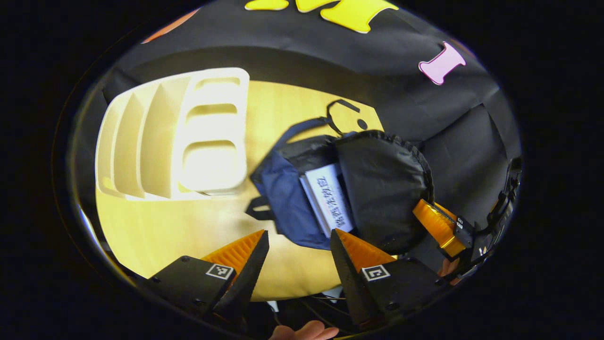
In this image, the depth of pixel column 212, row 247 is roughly 0.22 metres.
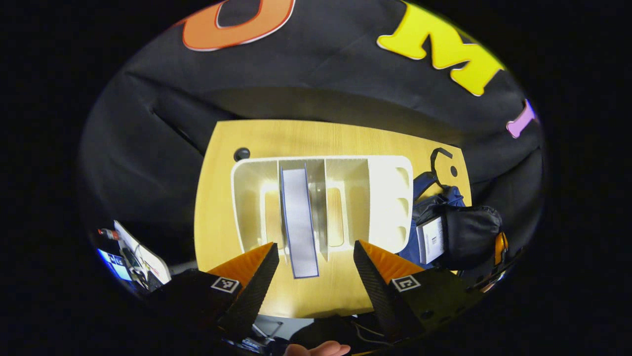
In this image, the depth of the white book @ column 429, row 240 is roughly 0.35 metres.
